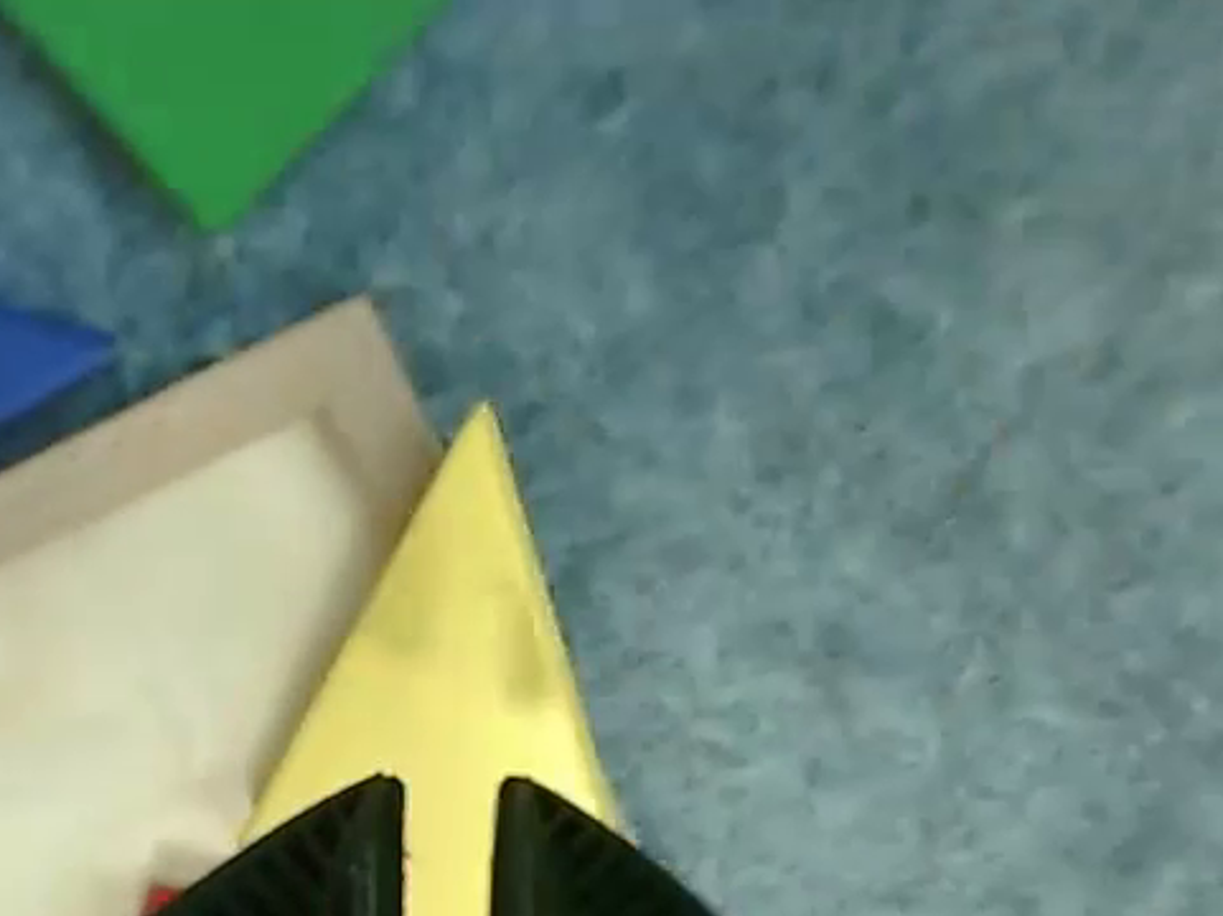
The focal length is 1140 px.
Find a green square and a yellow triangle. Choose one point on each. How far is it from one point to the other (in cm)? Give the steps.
Green square: at (217, 80), depth ≈ 11.7 cm
Yellow triangle: at (448, 690), depth ≈ 14.2 cm
Difference across the image ≈ 6.8 cm
Depth difference = 14.2 - 11.7 = 2.5 cm
Distance = √(difference across the image² + depth difference²) = √(6.8² + 2.5²) = 7.2 cm
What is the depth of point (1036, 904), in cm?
16.6
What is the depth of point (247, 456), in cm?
13.6
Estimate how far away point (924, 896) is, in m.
0.165
